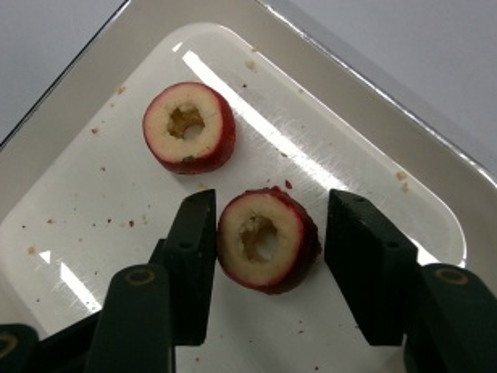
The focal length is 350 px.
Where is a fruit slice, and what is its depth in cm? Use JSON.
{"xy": [187, 120], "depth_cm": 11.8}
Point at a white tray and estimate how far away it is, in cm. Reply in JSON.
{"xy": [60, 213], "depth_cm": 13.5}
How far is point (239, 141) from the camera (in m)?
0.123
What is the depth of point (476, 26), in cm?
11.4
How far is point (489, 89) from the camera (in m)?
0.111
